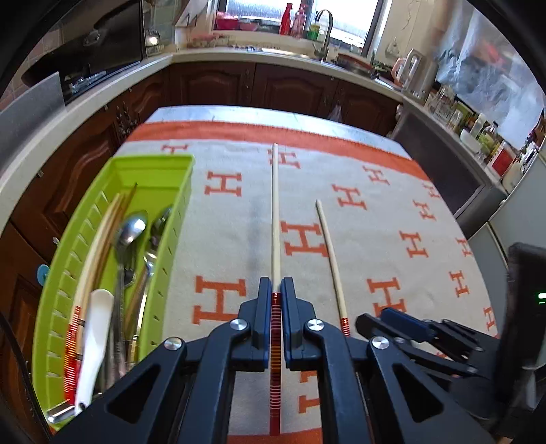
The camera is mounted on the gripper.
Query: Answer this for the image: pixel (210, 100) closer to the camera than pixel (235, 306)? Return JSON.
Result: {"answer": false}
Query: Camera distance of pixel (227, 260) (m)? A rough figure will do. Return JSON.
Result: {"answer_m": 0.20}
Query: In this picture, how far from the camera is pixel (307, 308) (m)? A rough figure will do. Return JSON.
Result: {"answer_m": 0.09}
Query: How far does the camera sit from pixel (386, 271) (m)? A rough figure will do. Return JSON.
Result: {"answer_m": 0.22}
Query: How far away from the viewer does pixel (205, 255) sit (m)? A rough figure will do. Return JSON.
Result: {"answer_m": 0.20}
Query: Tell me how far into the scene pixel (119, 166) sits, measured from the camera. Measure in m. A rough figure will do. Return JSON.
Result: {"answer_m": 0.20}
